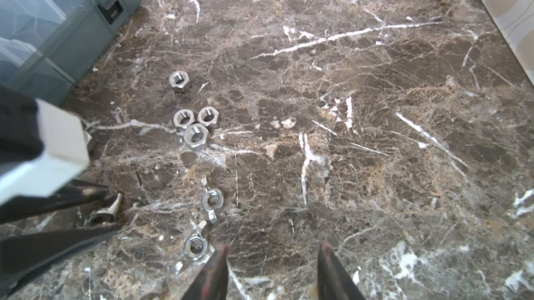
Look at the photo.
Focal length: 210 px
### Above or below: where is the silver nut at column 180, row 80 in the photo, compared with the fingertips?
Above.

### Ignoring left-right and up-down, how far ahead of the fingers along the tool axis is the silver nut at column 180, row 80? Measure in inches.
Approximately 7.5 in.

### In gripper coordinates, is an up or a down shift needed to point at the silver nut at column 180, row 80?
Up.

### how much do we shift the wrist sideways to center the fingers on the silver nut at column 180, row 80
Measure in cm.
Left: 11.2 cm.

